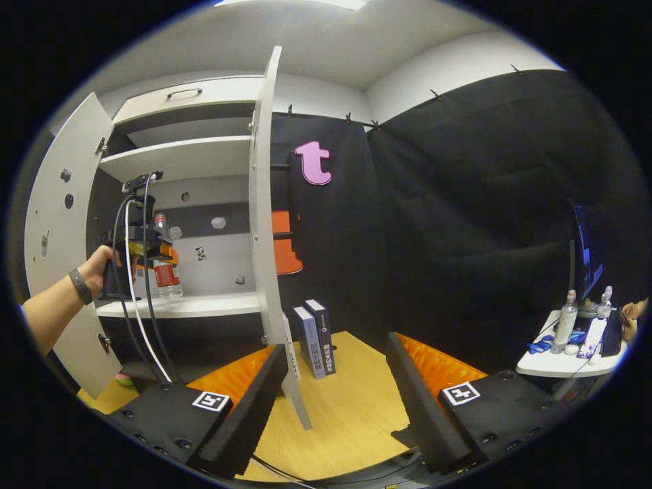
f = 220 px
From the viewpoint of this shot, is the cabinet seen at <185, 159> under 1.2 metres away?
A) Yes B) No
A
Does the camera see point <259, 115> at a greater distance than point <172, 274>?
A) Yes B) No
B
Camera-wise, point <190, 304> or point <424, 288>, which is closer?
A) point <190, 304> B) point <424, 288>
A
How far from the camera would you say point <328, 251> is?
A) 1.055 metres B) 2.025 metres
A
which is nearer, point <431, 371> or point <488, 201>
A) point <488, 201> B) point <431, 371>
B
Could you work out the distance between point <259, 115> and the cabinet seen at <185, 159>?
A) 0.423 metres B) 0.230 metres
A
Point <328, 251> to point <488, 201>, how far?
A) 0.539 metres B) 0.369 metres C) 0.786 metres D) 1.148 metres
C
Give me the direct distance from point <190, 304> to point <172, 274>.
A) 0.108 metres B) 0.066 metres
A
